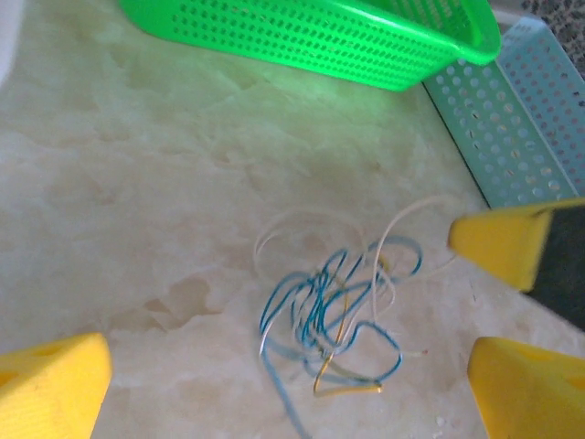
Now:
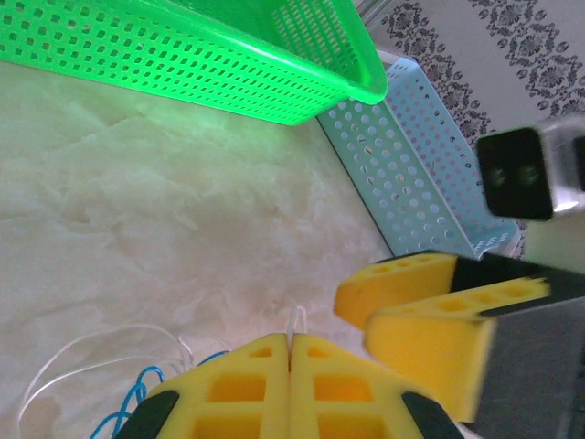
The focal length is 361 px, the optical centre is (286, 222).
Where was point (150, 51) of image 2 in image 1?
[279, 24]
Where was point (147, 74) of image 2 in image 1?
[274, 45]
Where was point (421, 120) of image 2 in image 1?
[545, 85]
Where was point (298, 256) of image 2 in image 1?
[397, 209]
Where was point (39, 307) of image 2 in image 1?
[197, 217]
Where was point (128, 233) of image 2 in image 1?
[256, 173]
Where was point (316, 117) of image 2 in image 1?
[422, 82]
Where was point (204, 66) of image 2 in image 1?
[321, 35]
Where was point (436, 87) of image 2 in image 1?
[568, 48]
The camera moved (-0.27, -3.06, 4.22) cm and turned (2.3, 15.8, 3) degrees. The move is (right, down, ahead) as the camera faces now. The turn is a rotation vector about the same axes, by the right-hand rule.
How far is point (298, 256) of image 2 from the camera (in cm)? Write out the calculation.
Same point in image 1: (397, 209)
Lens distortion: small
Without the rotation = (397, 209) rotated by (-2.3, -15.8, -3) degrees = (294, 221)
Shift in y = 221 - 256 = -35 px
Pixels from centre = 221 - 222 = -1 px
Depth = (focal length * move down - pixels from centre * move ahead) / shift = (361 * (-3.06) - (-1) * 4.22) / (-35) = (-1104.66 - (-4.22)) / (-35) = -1100.44 / (-35) = 31.4 cm
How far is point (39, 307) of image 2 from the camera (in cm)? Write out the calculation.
Same point in image 1: (197, 217)
Lens distortion: small
Without the rotation = (197, 217) rotated by (-2.3, -15.8, -3) degrees = (81, 240)
Shift in y = 240 - 307 = -67 px
Pixels from centre = 240 - 222 = 18 px
Depth = (focal length * move down - pixels from centre * move ahead) / shift = (361 * (-3.06) - 18 * 4.22) / (-67) = (-1104.66 - 75.96) / (-67) = -1180.62 / (-67) = 17.6 cm
